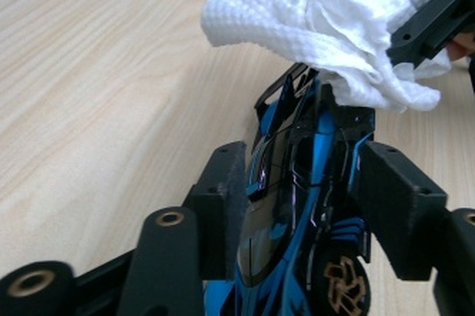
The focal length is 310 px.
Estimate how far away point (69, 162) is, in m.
0.152
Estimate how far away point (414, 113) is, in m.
0.241
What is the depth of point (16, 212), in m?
0.134
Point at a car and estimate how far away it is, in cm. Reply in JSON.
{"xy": [300, 275], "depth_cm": 9.0}
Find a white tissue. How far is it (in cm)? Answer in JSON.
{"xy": [295, 13], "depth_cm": 11.4}
